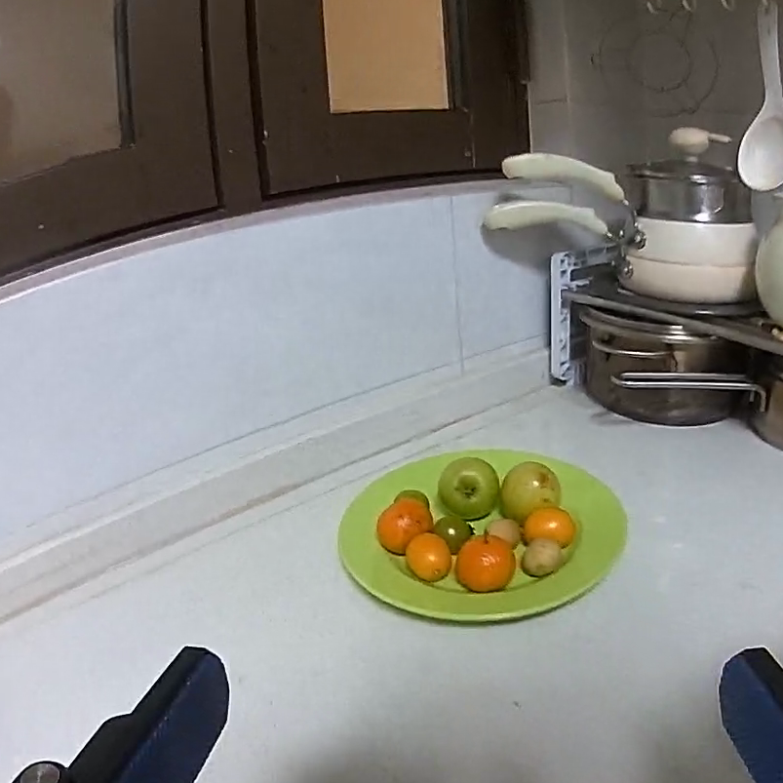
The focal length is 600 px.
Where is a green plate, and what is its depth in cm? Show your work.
Location: (591, 503)
Edges: (338, 536), (626, 536)
Apparent span = 626 - 338 = 288 px
Actual span: about 21.6 cm
Distance from the camera = focal length * actual span / apparent span = 600 * 21.6 / 288 = 45.0 cm
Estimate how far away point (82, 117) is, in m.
0.36
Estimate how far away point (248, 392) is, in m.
0.50
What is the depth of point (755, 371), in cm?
58.5
